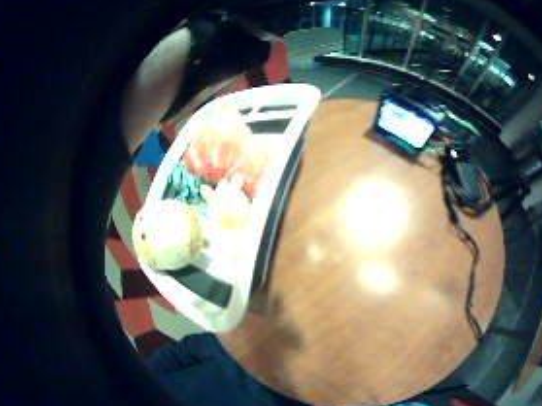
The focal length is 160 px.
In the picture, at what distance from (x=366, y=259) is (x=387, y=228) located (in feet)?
0.203

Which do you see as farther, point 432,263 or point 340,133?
point 340,133

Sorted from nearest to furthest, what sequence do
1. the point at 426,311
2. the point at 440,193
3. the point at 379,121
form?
the point at 426,311, the point at 440,193, the point at 379,121

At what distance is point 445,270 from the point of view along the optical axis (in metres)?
0.123

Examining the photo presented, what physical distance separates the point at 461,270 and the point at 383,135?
12.61 inches

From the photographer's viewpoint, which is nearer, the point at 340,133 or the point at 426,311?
the point at 426,311

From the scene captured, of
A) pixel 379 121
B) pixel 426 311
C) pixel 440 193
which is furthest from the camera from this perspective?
pixel 379 121

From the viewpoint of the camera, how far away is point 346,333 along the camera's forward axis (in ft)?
0.530

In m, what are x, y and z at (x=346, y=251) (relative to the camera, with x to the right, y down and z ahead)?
(0.109, 0.073, 0.209)

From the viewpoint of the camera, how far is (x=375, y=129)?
264mm

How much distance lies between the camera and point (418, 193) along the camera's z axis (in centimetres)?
18.9

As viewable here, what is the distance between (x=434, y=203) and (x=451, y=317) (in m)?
0.220

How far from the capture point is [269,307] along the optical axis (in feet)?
0.725

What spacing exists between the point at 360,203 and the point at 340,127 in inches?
7.60

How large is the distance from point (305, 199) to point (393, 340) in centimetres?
28.1

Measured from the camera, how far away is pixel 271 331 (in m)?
0.204

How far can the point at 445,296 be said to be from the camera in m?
0.107

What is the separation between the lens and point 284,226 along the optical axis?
0.860 feet

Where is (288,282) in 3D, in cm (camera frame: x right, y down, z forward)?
(1.9, 12.0, 22.5)

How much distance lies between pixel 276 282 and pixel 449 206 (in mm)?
343

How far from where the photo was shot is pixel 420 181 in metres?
0.194

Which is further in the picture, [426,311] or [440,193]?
[440,193]

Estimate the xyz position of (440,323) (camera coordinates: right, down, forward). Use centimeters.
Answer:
(24.1, 20.0, 9.3)
